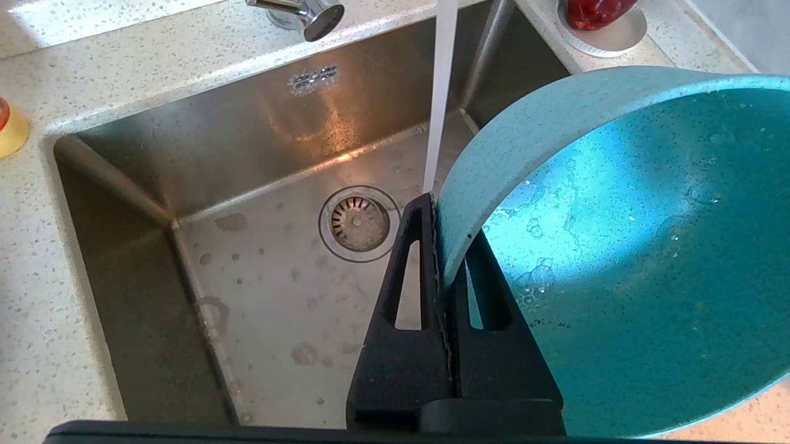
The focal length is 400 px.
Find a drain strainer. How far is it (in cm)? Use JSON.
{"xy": [358, 219], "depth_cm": 59.1}
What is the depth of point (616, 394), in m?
0.14
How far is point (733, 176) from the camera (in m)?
0.13
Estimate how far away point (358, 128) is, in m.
0.55
